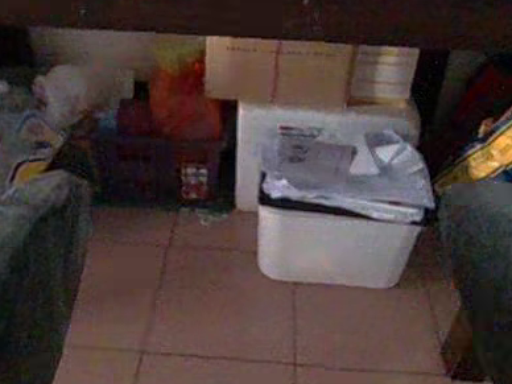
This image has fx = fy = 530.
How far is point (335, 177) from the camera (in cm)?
96.3
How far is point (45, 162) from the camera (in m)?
1.101
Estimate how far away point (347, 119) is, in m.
1.086
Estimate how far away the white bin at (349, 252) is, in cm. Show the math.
True size ≈ 28.6 cm
Endpoints: (258, 240), (406, 260)
Size in the image = √((406 - 258)² + (260 - 240)²) = 149 px
Depth = focal length · true size / size in the image = 530 · 28.6 / 149 = 101.7 cm
